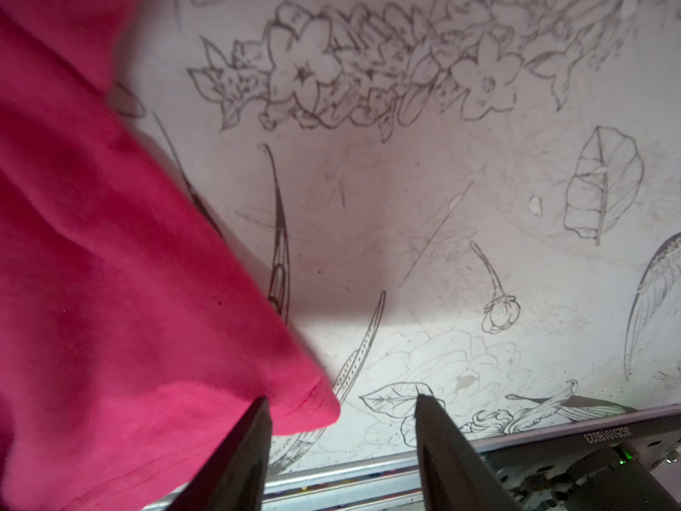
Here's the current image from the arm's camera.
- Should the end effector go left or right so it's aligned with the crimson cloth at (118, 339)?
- left
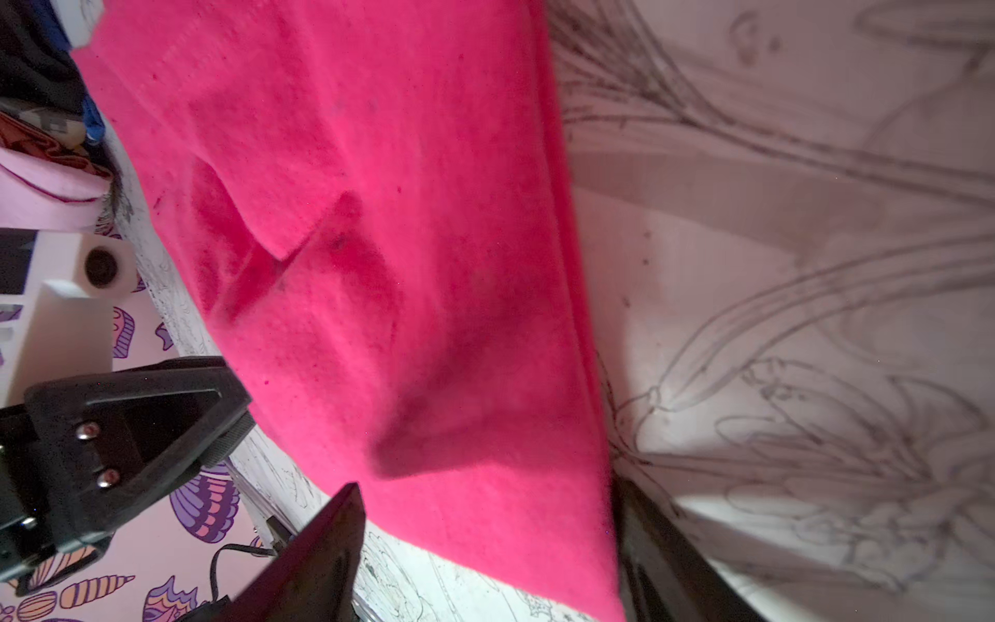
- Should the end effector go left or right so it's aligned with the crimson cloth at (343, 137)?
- left
